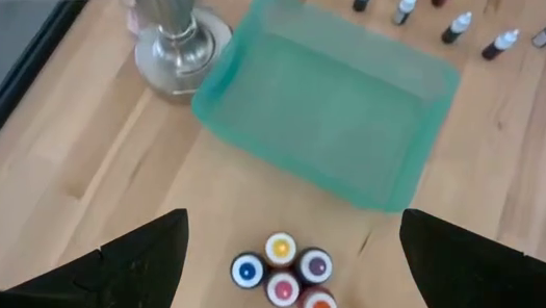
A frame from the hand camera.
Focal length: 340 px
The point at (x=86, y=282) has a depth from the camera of six centimetres.
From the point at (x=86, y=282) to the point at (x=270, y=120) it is thirty-nine centimetres.
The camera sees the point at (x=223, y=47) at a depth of forty-three centimetres.
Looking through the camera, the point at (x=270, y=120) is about forty-four centimetres away.
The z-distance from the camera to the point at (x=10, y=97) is forty-two centimetres.
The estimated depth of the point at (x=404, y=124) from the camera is forty-five centimetres.
